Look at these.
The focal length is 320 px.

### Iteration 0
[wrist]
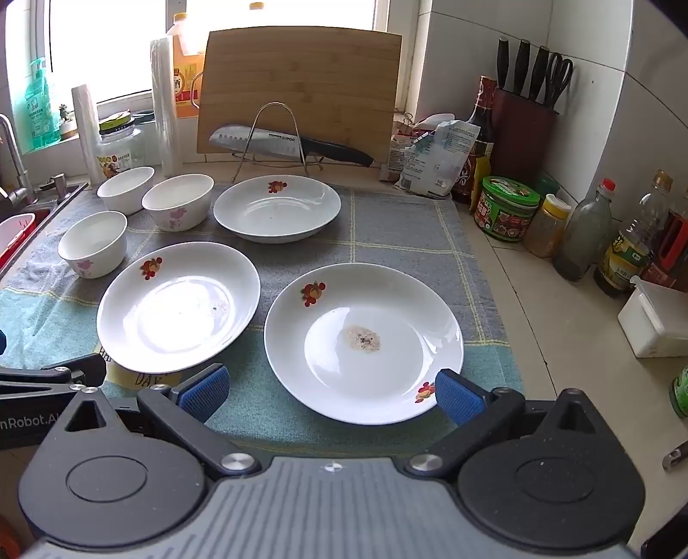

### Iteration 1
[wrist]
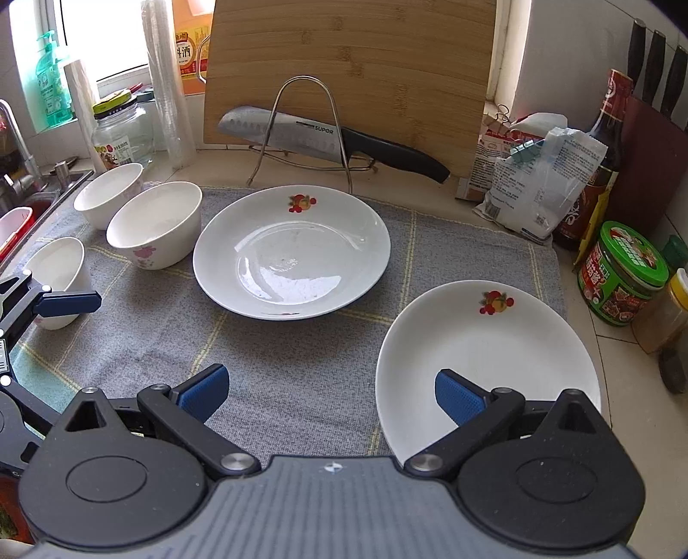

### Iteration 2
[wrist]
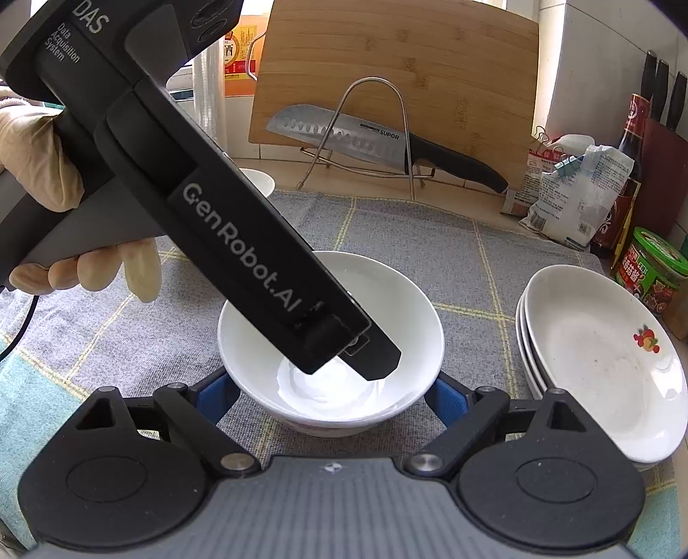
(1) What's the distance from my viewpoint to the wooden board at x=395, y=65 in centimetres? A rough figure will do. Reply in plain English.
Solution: It's 31 cm away.
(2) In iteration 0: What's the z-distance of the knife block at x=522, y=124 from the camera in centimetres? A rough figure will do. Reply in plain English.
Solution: Approximately 44 cm.
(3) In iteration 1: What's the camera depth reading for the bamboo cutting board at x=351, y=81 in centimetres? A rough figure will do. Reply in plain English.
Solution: The depth is 31 cm.
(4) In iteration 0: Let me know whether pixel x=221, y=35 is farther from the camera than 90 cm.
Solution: No
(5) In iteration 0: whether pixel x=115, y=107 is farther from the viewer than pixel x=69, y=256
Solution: Yes
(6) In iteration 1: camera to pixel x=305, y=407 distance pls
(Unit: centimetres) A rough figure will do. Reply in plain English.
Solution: About 22 cm.
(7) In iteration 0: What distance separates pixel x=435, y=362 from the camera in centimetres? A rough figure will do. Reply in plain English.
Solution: Maybe 28 cm.
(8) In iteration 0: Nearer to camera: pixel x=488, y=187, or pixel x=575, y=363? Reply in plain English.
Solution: I'd say pixel x=575, y=363.
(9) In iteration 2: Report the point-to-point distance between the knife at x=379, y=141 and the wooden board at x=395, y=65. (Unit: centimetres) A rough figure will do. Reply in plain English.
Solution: Around 10 cm.
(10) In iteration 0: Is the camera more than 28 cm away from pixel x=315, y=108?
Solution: Yes
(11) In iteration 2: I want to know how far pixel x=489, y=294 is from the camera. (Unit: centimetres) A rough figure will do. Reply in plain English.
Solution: 26 cm or so.
